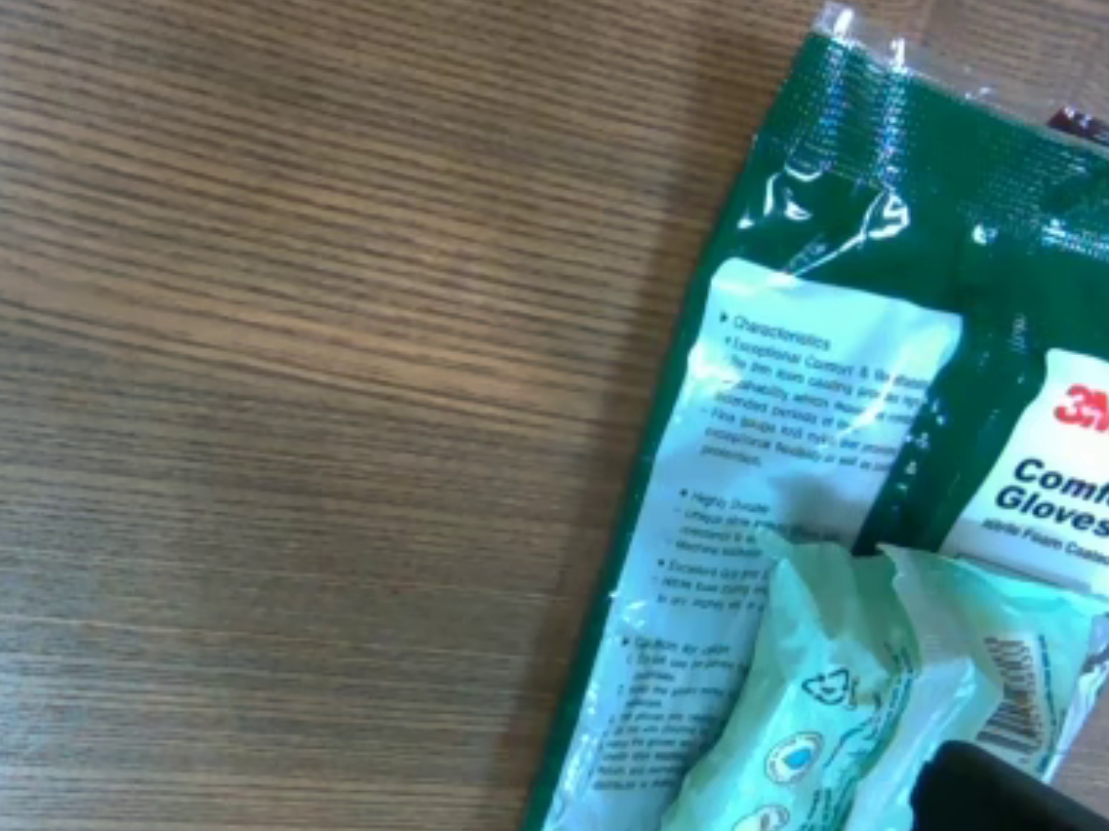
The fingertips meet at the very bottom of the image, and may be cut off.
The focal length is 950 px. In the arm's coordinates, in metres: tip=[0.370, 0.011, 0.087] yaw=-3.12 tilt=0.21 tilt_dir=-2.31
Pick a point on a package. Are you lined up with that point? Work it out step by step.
Package: at (996, 323)
Spot straight below the gripper: (342, 487)
Gap right in the image ≈ 0.127 m
Gap up in the image ≈ 0.033 m
Image right, in the arm's axes = (cos(yaw), sin(yaw)) = (cos(-3.12), sin(-3.12)) = (-1.000, -0.022)
Image up, in the arm's axes = (-sin(yaw), cos(yaw)) = (0.022, -1.000)
Move = gap right × image right + gap up × image up = 0.127 × (-1.000, -0.022) + 0.033 × (0.022, -1.000) = (-0.126, -0.036) m
Goal = tip + move = (0.370, 0.011) + (-0.126, -0.036) = (0.244, -0.025) m
Length of the move = √((-0.126)² + (-0.036)²) = 0.131 m
Lined up (within 0.02 m)? 0.131 ≥ 0.02, so no
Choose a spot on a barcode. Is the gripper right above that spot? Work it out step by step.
Barcode: at (1016, 732)
Spot straight below the gripper: (342, 487)
Gap right in the image ≈ 0.128 m
Gap up in the image ≈ -0.043 m
Image right, in the arm's axes = (cos(yaw), sin(yaw)) = (cos(-3.12), sin(-3.12)) = (-1.000, -0.022)
Image up, in the arm's axes = (-sin(yaw), cos(yaw)) = (0.022, -1.000)
Move = gap right × image right + gap up × image up = 0.128 × (-1.000, -0.022) + (-0.043) × (0.022, -1.000) = (-0.129, 0.040) m
Goal = tip + move = (0.370, 0.011) + (-0.129, 0.040) = (0.241, 0.051) m
Length of the move = √((-0.129)² + 0.040²) = 0.135 m
Lined up (within 0.02 m)? 0.135 ≥ 0.02, so no
